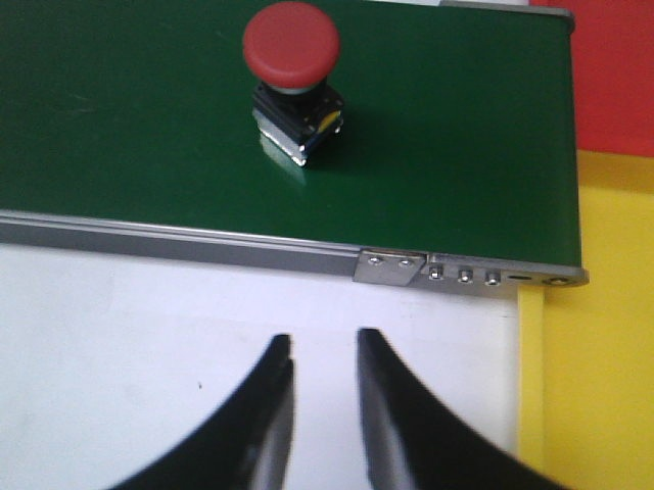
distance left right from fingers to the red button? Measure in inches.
Left: 0.6 inches.
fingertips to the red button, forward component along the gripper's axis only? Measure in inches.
4.2 inches.
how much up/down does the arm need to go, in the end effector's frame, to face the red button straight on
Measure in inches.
Up: 2.8 inches.
